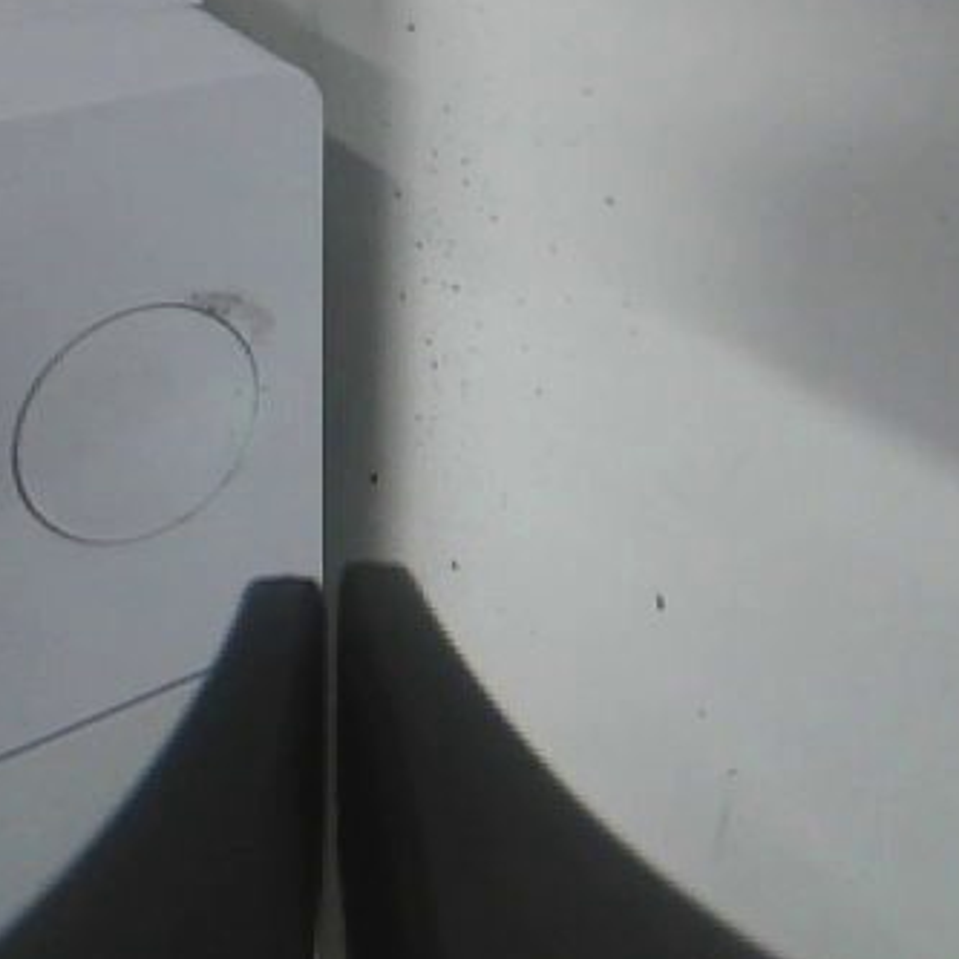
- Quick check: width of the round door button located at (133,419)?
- roughly 3.5 cm
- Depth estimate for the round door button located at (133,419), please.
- roughly 18.3 cm
